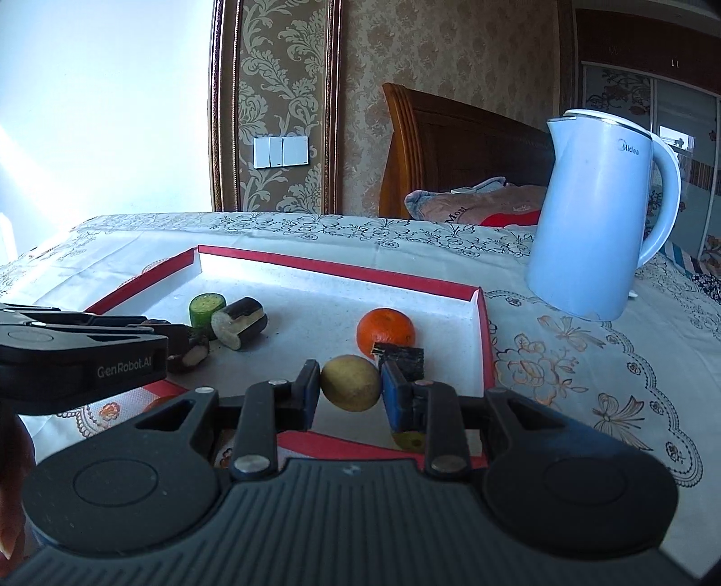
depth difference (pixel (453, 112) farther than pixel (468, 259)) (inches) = 32
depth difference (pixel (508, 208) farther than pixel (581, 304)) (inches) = 34
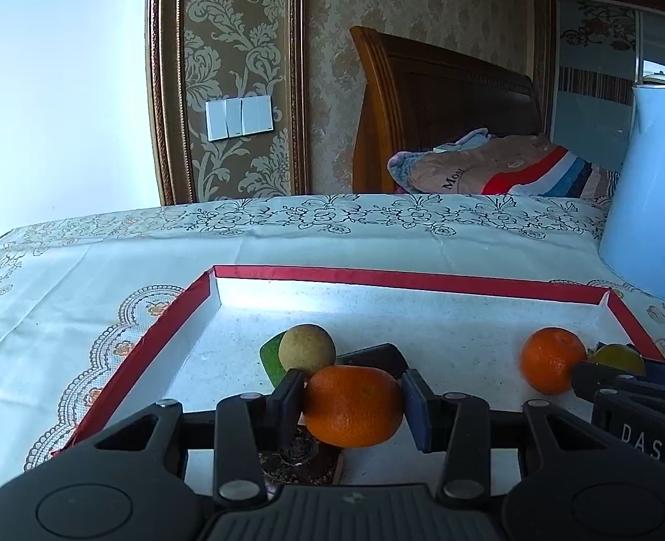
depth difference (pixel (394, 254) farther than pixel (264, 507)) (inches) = 13
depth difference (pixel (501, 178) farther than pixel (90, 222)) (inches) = 19
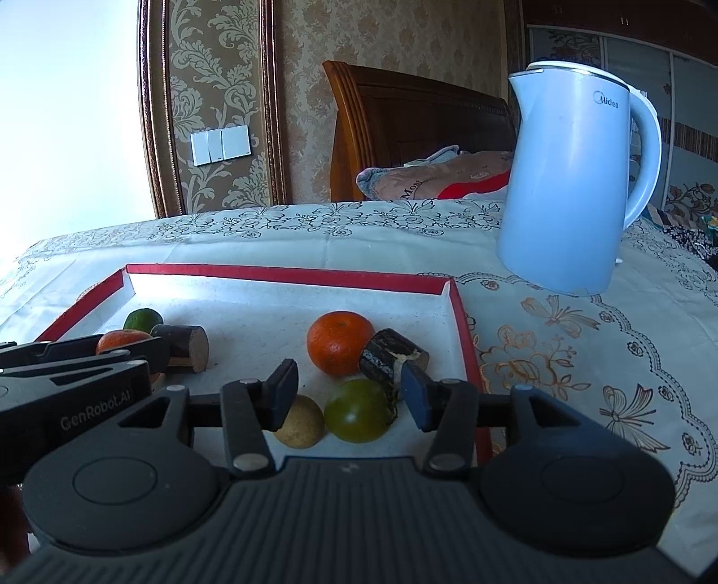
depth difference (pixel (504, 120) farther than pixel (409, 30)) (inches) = 33
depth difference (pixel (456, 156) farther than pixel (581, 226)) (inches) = 45
